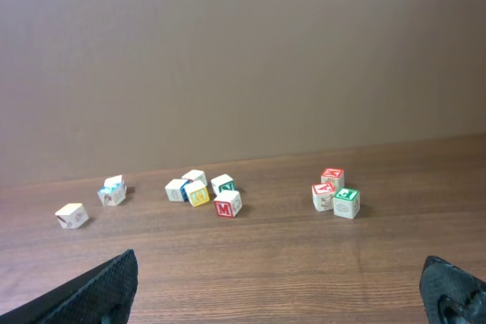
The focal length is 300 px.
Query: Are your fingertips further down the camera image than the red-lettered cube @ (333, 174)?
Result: Yes.
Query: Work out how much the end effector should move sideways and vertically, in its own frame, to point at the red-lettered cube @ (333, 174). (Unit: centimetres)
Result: It's 8.5 cm to the right and 14.5 cm down in the gripper's frame.
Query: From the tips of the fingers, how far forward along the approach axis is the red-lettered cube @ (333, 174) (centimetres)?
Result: Close to 35.2 cm.
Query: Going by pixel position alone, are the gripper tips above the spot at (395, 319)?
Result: Yes.
